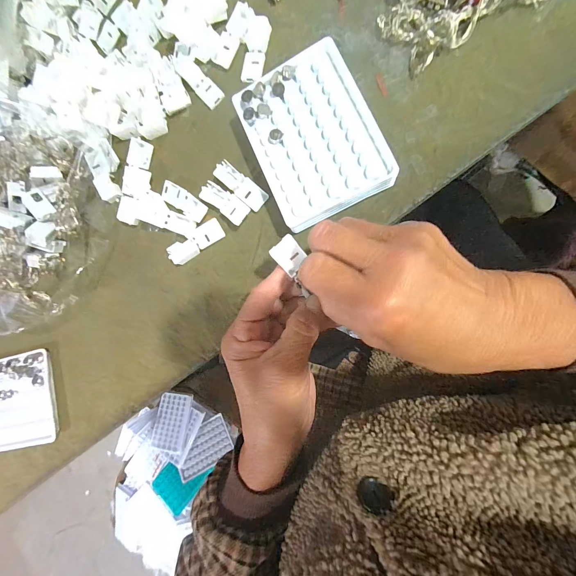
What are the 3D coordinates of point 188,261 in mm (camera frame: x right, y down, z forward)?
(-96, -26, 276)

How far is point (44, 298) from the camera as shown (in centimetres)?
30.6

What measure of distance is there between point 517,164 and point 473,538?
0.56m

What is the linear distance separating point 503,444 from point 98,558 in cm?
174.2

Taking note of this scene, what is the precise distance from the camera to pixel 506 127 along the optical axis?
228mm

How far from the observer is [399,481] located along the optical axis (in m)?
0.17

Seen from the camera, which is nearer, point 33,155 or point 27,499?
point 33,155

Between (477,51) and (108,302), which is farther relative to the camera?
(108,302)

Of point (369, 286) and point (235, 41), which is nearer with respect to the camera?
point (369, 286)

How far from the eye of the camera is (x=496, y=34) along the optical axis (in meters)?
0.23

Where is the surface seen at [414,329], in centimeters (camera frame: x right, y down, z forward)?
(6.1, 2.0, 13.8)

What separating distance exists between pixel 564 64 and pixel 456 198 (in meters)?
0.25

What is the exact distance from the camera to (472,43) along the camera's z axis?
0.778ft

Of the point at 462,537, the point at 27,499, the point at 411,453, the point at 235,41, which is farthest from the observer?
the point at 27,499

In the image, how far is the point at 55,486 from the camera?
1.18 metres

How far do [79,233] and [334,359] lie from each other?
0.34 meters

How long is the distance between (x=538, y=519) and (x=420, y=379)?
17.2cm

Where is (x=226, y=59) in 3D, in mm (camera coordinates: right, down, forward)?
(-61, -226, 281)

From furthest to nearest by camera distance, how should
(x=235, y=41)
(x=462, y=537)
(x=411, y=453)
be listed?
(x=235, y=41), (x=411, y=453), (x=462, y=537)

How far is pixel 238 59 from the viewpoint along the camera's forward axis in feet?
0.92

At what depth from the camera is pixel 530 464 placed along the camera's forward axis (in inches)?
5.21

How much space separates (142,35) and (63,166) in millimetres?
159

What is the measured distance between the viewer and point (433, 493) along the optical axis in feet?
0.51
